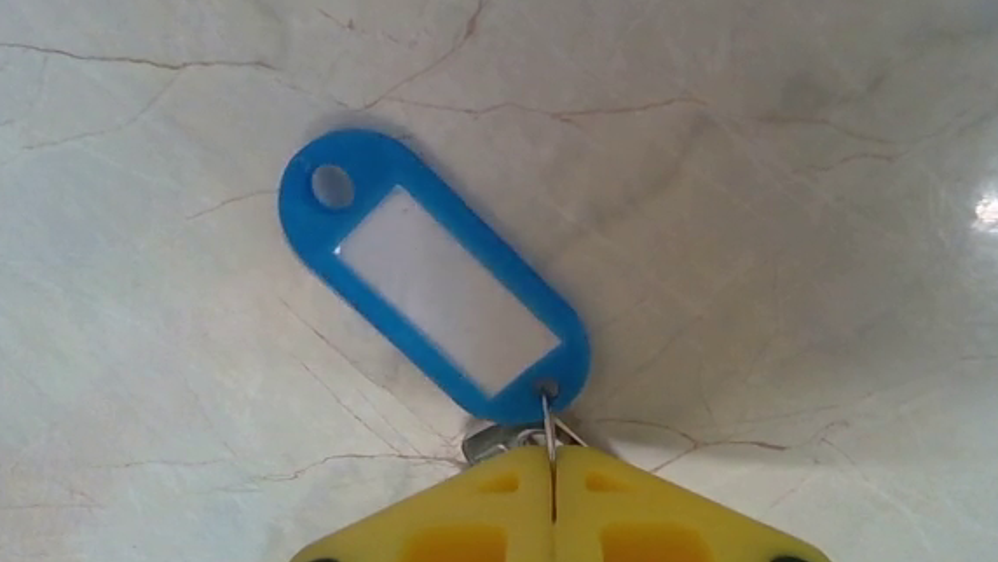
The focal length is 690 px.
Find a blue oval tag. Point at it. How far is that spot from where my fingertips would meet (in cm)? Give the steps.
Where the fingertips would meet: at (552, 484), depth ≈ 9.3 cm
Blue oval tag: at (437, 276), depth ≈ 9.1 cm
Ahead = object depth - fingertip depth = 9.1 - 9.3 = -0.2 cm
Right of the fingertips ≈ -1.5 cm
Down from the fingertips ≈ -2.8 cm
Distance = √(ahead² + right² + down²) = √((-0.2)² + (-1.5)² + (-2.8)²) = 3.2 cm
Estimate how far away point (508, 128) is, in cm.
8.0
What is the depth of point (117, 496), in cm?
14.5
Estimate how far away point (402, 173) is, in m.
0.085
